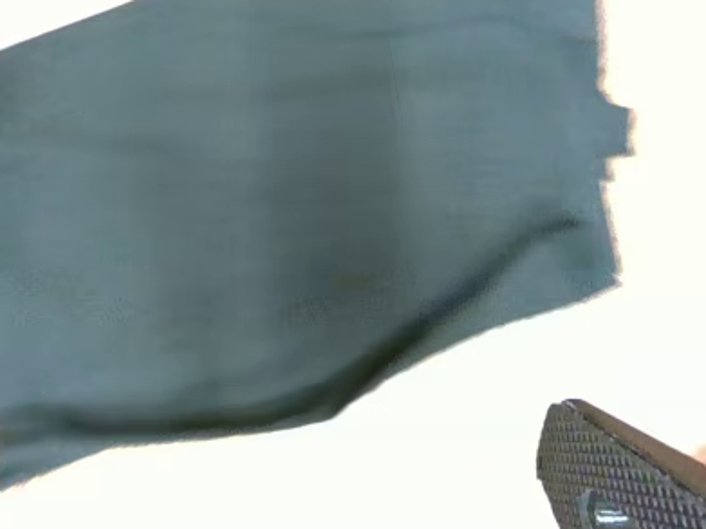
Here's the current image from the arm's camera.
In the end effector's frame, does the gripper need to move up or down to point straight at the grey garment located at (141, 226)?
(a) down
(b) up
(a) down
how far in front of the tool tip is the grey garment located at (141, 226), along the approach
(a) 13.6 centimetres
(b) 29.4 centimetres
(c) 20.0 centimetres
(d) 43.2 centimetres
(c) 20.0 centimetres
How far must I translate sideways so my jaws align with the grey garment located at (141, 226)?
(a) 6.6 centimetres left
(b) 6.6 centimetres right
(a) 6.6 centimetres left
